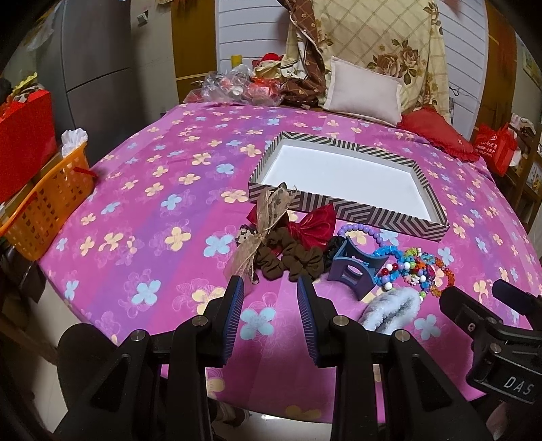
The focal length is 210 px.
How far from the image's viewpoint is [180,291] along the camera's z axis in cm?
21.6

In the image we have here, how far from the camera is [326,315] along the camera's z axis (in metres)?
0.083

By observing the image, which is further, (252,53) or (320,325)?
(252,53)

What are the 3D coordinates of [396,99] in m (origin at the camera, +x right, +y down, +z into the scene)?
(0.654, -0.669, 0.792)

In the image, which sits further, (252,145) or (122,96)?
(122,96)

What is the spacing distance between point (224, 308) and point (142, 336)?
3.9 cm

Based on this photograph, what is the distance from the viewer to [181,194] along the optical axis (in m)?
0.336

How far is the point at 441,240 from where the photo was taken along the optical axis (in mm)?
269

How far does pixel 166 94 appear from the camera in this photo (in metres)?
1.220

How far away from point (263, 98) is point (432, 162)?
72.1cm

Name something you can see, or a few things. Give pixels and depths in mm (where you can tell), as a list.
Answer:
- fluffy white scrunchie [389,310]: 157 mm
- purple bead bracelet [358,231]
- striped box [389,217]: 263 mm
- beige ribbon [268,217]: 224 mm
- brown scrunchie [287,260]: 229 mm
- orange basket [44,203]

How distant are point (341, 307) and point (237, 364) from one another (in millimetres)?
123

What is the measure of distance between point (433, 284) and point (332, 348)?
241 mm

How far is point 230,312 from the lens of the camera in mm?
87

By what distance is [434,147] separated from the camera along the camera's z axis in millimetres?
591

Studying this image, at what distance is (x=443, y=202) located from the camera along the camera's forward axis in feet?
1.132

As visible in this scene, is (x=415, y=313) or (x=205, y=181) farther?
(x=205, y=181)

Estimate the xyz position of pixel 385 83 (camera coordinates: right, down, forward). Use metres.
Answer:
(0.609, -0.771, 0.787)
